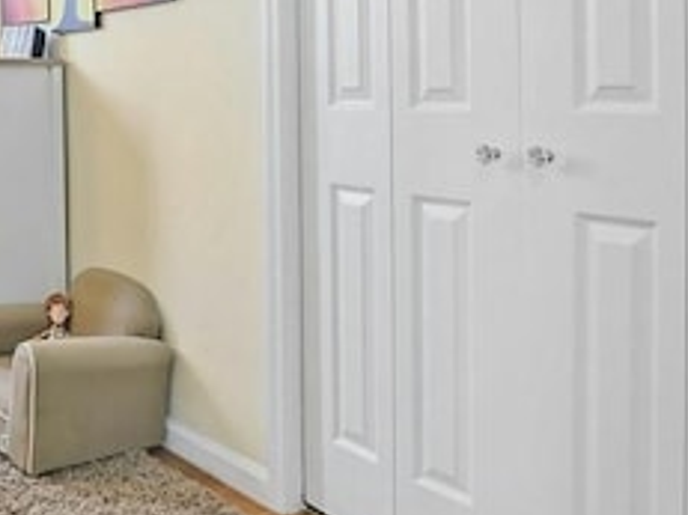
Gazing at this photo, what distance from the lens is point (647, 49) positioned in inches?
66.4

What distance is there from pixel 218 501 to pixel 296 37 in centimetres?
117

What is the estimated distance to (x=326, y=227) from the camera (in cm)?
233

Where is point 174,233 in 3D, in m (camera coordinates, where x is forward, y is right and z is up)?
(2.69, -0.49, 0.07)

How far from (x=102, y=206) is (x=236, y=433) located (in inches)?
35.0

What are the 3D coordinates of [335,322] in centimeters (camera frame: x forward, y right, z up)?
(235, -4, -15)

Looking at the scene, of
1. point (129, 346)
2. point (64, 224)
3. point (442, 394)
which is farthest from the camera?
point (64, 224)

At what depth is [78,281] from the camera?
2997 mm

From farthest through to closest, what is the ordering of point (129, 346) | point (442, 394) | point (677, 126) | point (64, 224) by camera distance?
point (64, 224)
point (129, 346)
point (442, 394)
point (677, 126)

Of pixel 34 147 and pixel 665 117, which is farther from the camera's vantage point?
pixel 34 147

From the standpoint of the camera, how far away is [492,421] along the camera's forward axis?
202cm

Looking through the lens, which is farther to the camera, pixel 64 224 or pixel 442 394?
pixel 64 224

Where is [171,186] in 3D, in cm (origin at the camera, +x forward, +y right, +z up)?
(269, -50, 21)

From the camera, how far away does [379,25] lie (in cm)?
210

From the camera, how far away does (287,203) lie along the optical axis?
2.35m

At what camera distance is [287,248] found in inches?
93.2

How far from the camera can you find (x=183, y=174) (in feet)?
8.67

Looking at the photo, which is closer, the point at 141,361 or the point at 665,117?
the point at 665,117

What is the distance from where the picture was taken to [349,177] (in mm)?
2233

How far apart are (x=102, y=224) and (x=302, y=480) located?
3.48ft

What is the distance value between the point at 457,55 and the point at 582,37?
0.28 metres

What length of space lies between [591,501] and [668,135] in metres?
0.67

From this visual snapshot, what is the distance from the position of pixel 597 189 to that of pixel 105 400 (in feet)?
4.69
